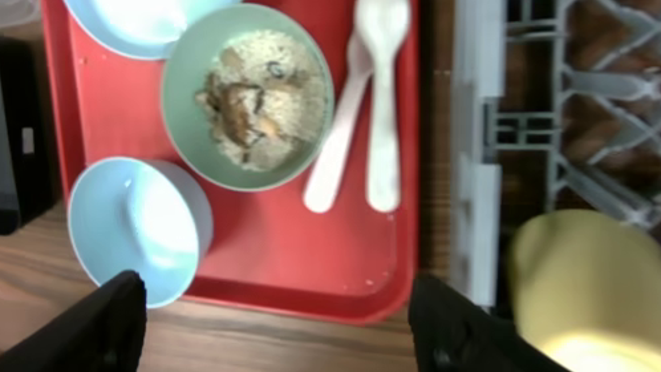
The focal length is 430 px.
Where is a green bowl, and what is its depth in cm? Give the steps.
Location: (236, 20)
Opposite edges: (248, 4), (248, 190)
Size in pixels = 190 - 4 = 186 px
True size ≈ 12.1 cm
Distance = focal length * true size / size in pixels = 430 * 12.1 / 186 = 28.0 cm
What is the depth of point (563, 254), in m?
0.213
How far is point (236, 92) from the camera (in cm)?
29.8
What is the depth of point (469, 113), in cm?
19.7
